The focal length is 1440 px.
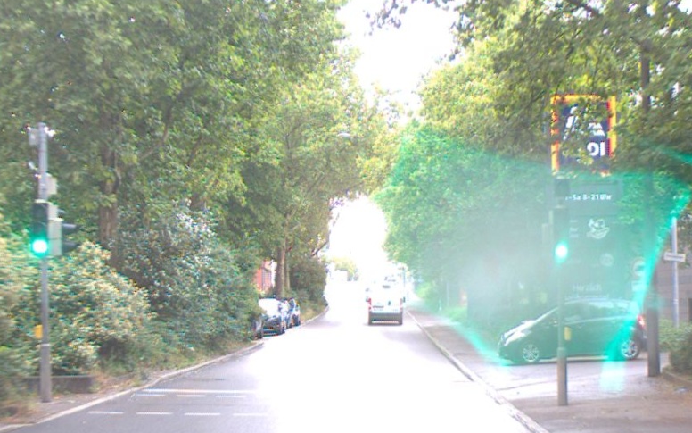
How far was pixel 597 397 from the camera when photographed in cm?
2362

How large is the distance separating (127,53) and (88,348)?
5.32 metres

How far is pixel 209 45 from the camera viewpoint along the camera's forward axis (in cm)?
3533

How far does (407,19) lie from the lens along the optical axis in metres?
25.7

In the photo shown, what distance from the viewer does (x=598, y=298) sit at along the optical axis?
36679mm

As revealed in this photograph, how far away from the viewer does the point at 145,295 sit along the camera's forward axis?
28879mm

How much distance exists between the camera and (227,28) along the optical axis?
3558cm

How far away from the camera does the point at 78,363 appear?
25.9 m

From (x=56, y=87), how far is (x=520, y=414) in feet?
42.0

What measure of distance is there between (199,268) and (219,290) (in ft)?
13.8

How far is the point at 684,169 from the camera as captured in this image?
23.3 metres

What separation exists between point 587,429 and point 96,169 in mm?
13943

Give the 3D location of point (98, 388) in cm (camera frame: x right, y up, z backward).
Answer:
(-434, -289, -2546)

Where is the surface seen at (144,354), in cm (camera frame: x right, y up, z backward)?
(-404, -265, -2912)

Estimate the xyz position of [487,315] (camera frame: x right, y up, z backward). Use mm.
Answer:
(6541, -4363, -66118)

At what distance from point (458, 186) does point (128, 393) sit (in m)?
27.3

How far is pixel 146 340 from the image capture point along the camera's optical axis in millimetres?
30556
